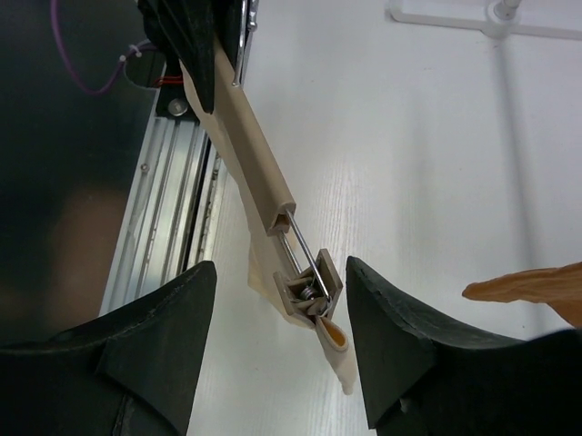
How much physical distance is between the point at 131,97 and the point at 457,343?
60.3cm

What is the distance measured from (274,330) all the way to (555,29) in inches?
25.88

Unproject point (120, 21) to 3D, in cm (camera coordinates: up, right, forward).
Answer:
(33.5, -29.0, 59.7)

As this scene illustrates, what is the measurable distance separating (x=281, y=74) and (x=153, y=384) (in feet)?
1.832

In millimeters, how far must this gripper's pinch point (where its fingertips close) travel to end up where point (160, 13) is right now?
215

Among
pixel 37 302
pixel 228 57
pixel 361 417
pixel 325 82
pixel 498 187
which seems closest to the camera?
pixel 228 57

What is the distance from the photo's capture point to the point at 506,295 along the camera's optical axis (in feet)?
0.938

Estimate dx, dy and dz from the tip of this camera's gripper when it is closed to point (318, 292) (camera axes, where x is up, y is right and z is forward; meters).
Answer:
(-0.014, 0.017, 0.017)

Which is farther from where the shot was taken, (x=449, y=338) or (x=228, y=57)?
(x=228, y=57)

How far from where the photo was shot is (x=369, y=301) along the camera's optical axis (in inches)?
4.00

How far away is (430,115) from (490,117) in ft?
0.306

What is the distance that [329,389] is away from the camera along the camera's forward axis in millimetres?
433

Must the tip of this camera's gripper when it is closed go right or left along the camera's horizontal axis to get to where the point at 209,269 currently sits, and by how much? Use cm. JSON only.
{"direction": "left", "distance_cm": 2.7}

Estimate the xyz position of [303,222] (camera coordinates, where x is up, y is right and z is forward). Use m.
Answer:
(-0.003, 0.014, 0.497)

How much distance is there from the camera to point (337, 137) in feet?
1.763

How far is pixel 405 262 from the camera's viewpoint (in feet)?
1.579

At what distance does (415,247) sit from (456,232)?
0.064 m

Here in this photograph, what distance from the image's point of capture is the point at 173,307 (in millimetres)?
97

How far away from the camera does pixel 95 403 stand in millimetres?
61

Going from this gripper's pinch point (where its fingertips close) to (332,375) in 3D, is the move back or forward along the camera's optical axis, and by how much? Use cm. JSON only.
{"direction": "forward", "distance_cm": 28.8}

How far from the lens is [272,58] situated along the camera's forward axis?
581mm

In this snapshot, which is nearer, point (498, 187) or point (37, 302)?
point (37, 302)

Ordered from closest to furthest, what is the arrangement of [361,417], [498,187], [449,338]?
[449,338]
[361,417]
[498,187]

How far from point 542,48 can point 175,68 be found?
59.9 centimetres

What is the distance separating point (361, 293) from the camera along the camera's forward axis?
0.375 feet

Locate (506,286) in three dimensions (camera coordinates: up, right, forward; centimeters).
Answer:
(-5.2, 16.8, 28.0)

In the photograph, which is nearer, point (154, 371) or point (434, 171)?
point (154, 371)
